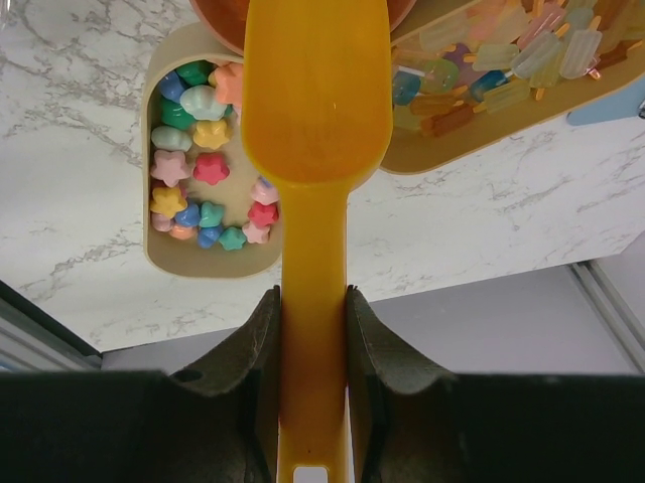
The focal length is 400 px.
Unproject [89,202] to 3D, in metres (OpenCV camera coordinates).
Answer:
(-0.171, -0.030, 0.289)

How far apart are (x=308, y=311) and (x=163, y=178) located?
15.8cm

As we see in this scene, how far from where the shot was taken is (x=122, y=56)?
21.2cm

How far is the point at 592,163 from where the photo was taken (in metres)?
0.36

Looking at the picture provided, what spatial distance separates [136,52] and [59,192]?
0.415ft

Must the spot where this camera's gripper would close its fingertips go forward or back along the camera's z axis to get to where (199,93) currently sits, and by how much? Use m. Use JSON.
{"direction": "forward", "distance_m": 0.047}

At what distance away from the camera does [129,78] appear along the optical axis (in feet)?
0.73

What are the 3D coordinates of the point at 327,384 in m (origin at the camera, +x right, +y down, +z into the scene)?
(0.002, 0.043, 0.118)

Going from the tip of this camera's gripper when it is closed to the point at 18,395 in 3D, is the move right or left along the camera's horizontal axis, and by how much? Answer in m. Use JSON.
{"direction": "left", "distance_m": 0.024}

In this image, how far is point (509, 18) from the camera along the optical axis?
22.2 cm

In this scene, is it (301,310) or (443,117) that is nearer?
(301,310)

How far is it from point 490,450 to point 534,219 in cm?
45.5

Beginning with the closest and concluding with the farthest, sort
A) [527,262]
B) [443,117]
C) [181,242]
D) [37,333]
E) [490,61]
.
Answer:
[490,61]
[443,117]
[181,242]
[37,333]
[527,262]

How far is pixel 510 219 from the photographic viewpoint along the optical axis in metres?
0.42

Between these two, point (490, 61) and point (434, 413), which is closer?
point (434, 413)

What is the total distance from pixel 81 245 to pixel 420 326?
0.43 m

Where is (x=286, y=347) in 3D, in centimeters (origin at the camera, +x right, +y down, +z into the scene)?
(-1.0, 3.2, 11.9)

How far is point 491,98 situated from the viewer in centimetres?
25.7

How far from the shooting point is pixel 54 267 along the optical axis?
0.34m

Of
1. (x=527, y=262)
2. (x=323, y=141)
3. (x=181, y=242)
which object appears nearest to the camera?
(x=323, y=141)

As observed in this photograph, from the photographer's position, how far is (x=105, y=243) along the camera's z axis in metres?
0.33

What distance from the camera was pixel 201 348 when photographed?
21.54 inches

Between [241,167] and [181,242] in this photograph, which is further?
[181,242]

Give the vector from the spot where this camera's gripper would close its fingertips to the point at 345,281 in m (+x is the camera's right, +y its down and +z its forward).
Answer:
(0.010, -0.009, -0.024)

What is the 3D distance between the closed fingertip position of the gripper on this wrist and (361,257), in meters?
0.28

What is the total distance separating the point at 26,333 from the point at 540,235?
0.58 m

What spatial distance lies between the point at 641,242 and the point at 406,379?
596mm
